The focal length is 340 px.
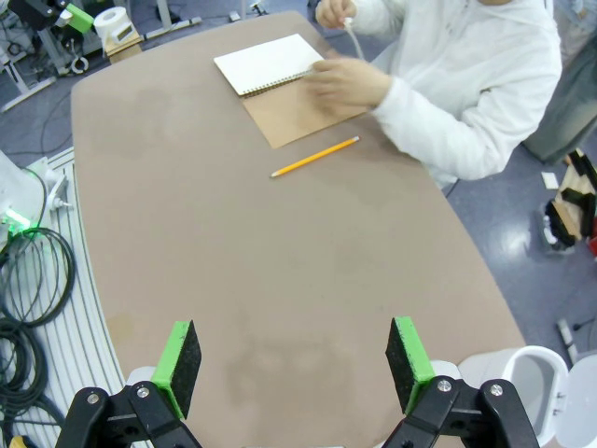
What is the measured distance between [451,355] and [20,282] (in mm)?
866

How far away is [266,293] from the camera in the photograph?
480 mm

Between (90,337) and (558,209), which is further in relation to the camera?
(558,209)

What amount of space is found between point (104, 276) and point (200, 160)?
0.253 meters

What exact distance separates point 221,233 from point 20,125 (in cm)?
210.9

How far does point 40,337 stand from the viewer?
1.799 feet

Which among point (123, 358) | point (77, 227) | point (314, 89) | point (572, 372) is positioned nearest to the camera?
point (572, 372)

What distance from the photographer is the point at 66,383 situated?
51.7 centimetres

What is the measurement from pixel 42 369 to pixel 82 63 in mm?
2052

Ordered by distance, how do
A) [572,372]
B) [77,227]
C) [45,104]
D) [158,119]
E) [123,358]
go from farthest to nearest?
[45,104] > [77,227] > [158,119] > [123,358] > [572,372]

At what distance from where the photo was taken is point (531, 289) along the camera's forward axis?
4.697 ft

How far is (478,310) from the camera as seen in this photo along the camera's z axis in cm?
48.6

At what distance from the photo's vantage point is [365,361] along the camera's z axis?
0.450 m

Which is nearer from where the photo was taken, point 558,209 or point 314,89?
point 314,89

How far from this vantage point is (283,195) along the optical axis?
540 millimetres

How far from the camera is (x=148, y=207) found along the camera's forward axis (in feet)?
1.702

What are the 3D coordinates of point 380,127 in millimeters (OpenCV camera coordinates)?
(152, -202, 608)

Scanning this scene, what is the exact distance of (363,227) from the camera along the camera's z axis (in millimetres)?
528

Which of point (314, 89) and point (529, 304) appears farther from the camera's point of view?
point (529, 304)

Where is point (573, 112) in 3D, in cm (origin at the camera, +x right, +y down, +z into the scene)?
(148.7, -66.2, 132.3)

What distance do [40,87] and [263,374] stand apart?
2.446 meters

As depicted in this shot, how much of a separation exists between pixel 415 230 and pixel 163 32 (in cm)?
220.8

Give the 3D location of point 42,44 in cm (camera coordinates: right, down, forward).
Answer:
(-179.4, -132.5, 159.3)
